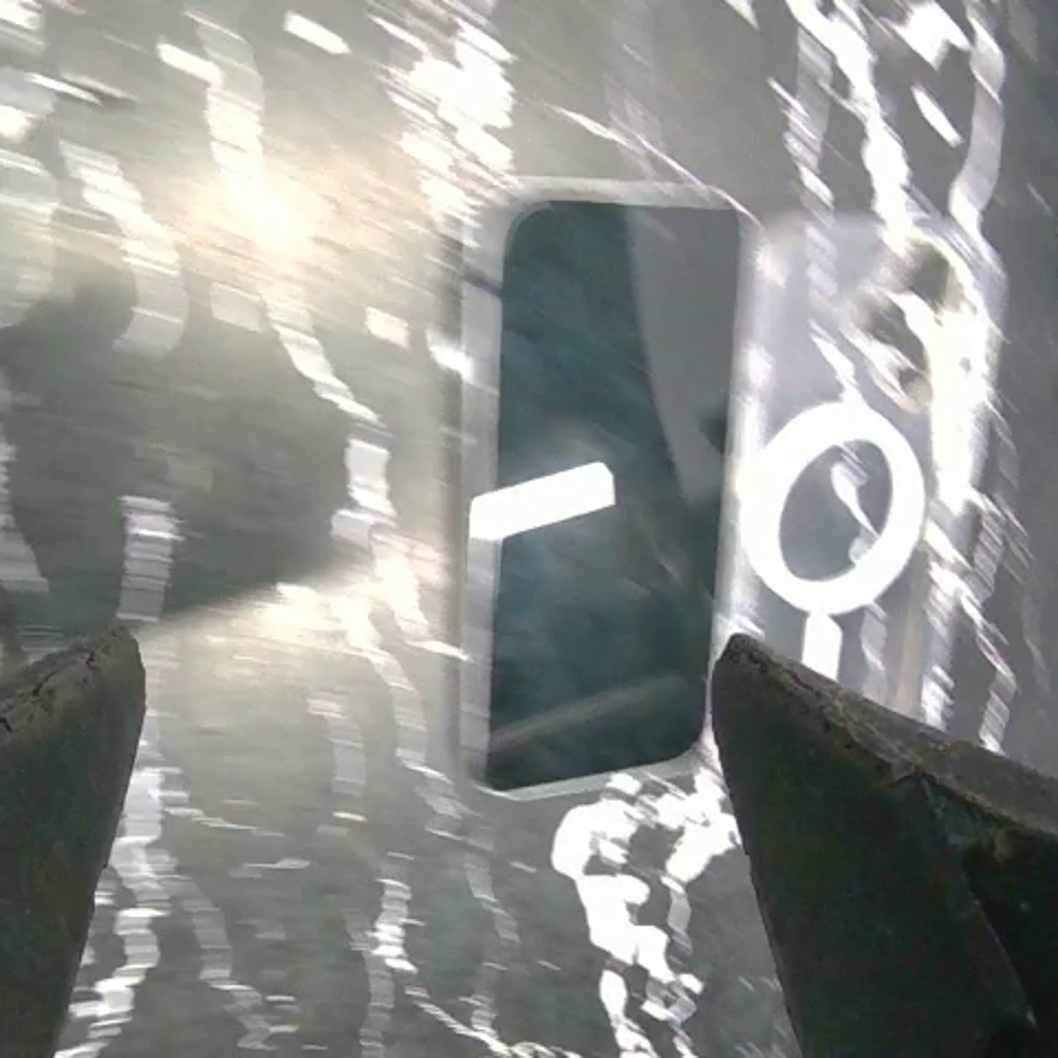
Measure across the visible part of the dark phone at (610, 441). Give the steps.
Real span ≈ 14.5 cm
Endpoints: (591, 775), (624, 205)
Apparent span = √((624 − 591)² + (775 − 205)²) = 571 px
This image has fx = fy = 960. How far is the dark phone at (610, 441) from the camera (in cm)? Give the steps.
Distance = focal length × real span / apparent span = 960 × 14.5 / 571 = 24.4 cm
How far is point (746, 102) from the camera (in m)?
0.23
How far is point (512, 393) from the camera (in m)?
0.22
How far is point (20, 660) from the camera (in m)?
0.20
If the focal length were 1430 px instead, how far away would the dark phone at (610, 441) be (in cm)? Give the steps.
Distance = focal length × real span / apparent span = 1430 × 14.5 / 571 = 36.3 cm
